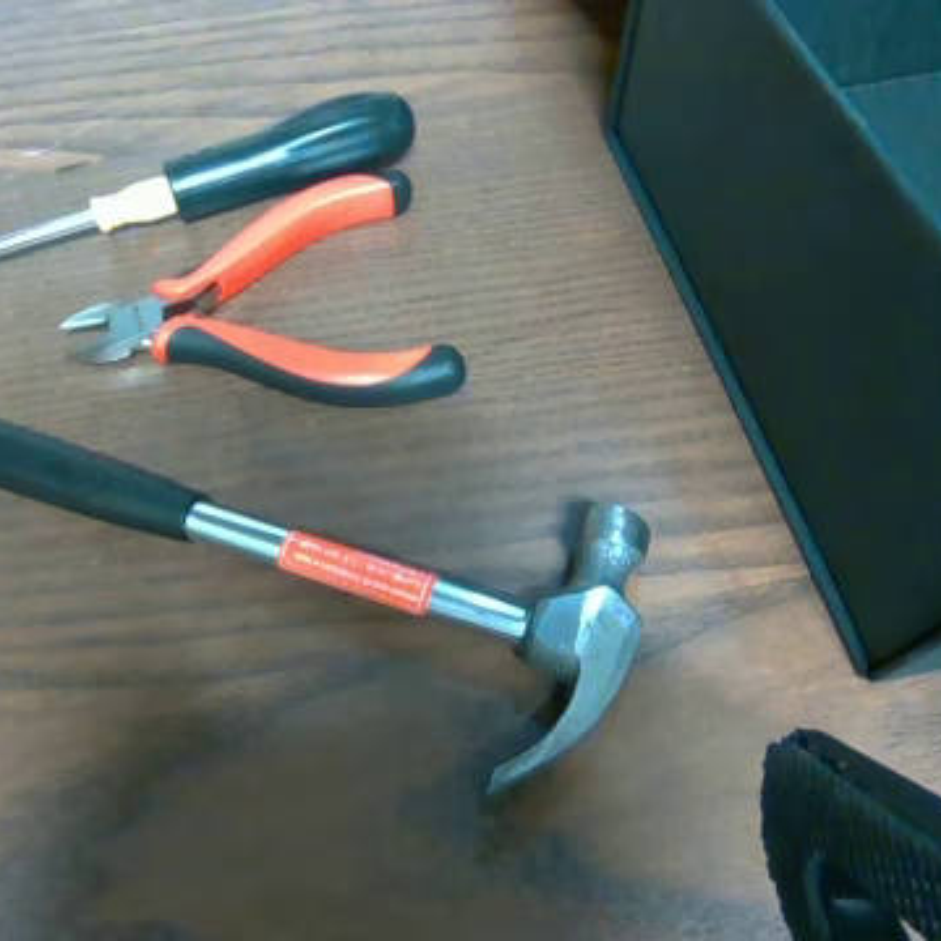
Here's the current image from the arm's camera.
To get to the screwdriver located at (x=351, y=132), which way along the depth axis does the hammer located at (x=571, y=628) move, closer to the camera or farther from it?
farther

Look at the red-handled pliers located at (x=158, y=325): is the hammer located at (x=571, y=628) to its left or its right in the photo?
right

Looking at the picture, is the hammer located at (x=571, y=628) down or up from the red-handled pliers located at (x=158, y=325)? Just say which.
down

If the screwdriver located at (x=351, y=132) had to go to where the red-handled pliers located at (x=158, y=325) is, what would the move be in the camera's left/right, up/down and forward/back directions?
left by 5.2 centimetres, then down by 6.1 centimetres, then back by 2.2 centimetres

